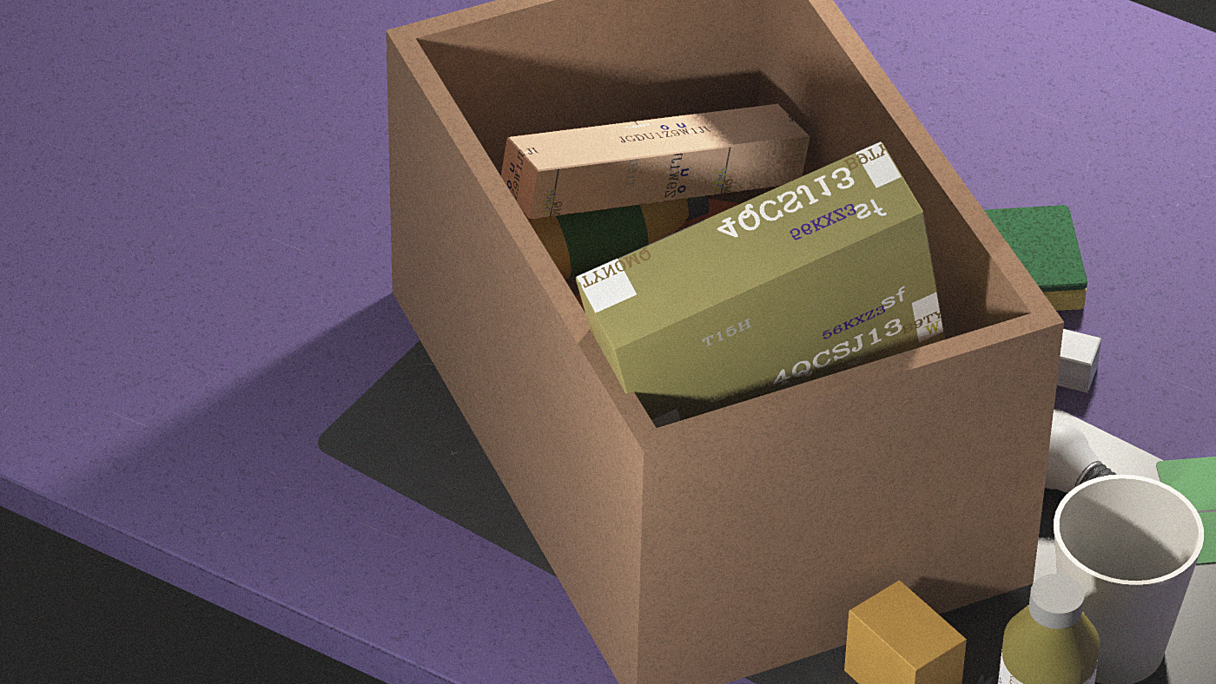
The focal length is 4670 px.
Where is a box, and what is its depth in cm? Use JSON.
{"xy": [653, 161], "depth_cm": 282.0}
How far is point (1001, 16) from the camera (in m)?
3.16
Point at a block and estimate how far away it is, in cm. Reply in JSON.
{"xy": [902, 641], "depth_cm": 268.9}
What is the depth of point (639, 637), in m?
2.67
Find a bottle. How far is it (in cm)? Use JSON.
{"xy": [1050, 637], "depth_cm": 261.8}
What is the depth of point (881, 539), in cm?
270.4
